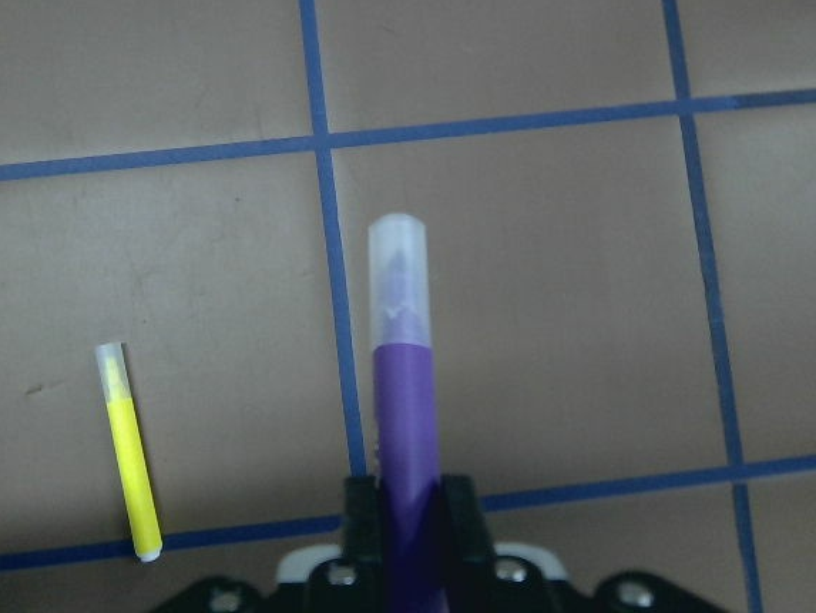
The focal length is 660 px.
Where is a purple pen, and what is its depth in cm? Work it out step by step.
Position in the image: (399, 295)
Edge pixels: (377, 415), (435, 412)
Size in pixels = sqrt((435 - 377)^2 + (415 - 412)^2) = 58 px
Actual size: about 1.5 cm
Depth = focal length * actual size / size in pixels = 660 * 1.5 / 58 = 17.1 cm
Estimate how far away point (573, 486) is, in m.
0.431
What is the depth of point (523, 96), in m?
0.438
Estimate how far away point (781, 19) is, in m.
0.448
